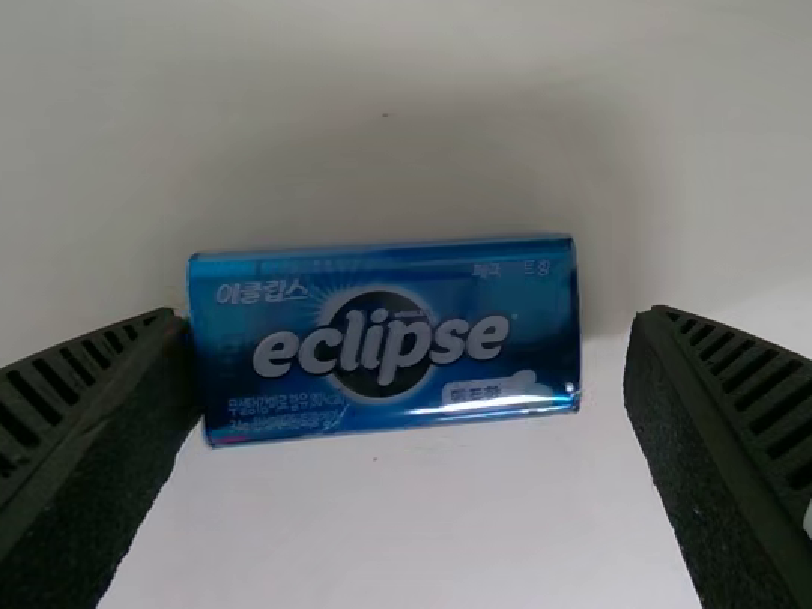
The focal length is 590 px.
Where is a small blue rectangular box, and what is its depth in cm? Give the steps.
Position in the image: (340, 339)
Edges: (196, 349), (579, 330)
Span in pixels = √((579 − 196)² + (349 − 330)²) = 383 px
Actual span ≈ 7.0 cm
Distance from the camera = focal length × actual span ÷ span in pixels = 590 × 7.0 ÷ 383 = 10.8 cm
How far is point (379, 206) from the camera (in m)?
0.12
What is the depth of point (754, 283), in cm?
13.7
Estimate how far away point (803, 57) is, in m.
0.13
